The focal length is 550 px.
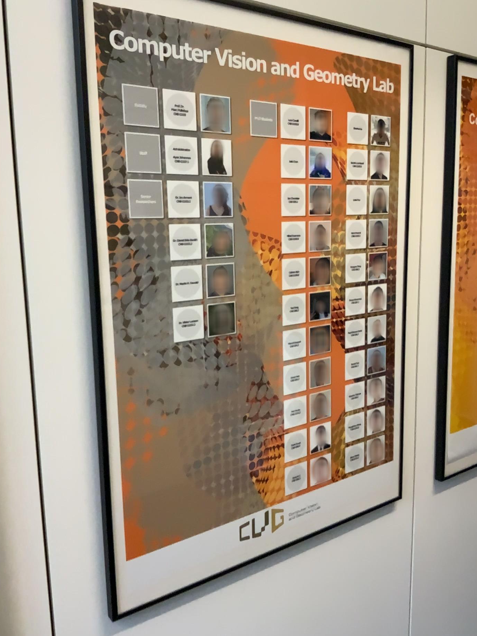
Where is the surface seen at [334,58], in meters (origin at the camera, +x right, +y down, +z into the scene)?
(0.23, -0.63, 1.34)

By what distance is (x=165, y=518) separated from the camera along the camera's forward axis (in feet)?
4.05

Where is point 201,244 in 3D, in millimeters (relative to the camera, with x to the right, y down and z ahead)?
(-79, -159, 1195)

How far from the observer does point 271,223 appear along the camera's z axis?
1.29 m

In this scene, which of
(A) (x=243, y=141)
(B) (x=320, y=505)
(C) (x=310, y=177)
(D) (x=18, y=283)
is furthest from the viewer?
(B) (x=320, y=505)

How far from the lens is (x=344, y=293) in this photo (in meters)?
1.44

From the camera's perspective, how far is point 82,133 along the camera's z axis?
104 centimetres

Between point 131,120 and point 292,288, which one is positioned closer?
point 131,120

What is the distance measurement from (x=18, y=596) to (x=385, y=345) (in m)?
1.08

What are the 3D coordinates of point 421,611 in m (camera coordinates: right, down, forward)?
(0.61, 0.98, 1.88)

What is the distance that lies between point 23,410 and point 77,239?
13.3 inches

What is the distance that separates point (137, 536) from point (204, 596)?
0.93ft

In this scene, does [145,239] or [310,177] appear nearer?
[145,239]

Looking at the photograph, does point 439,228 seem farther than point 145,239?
Yes

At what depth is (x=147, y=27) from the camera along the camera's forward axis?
1.06 metres

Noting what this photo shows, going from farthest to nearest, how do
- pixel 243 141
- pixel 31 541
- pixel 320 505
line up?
pixel 320 505, pixel 243 141, pixel 31 541

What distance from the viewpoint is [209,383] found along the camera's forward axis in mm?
1253

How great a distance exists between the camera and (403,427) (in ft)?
5.50

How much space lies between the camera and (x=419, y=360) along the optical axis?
66.4 inches

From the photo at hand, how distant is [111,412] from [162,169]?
1.65ft

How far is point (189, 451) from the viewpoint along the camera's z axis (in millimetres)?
1245

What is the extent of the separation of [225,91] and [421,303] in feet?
2.85

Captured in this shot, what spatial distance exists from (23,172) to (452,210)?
1.24m
